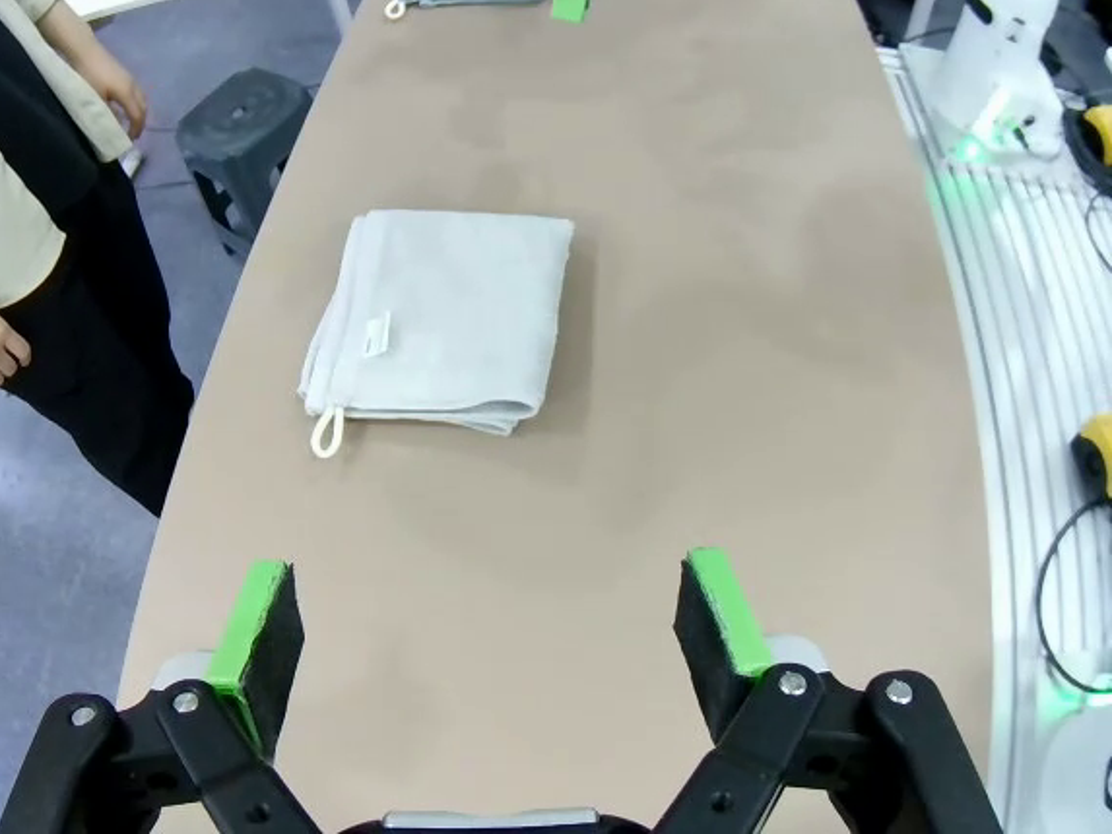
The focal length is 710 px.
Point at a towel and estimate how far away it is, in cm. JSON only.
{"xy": [437, 328], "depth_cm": 51.3}
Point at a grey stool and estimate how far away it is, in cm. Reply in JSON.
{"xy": [239, 134], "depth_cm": 138.5}
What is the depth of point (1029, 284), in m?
0.63
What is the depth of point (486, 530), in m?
0.45
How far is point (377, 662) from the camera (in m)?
0.42
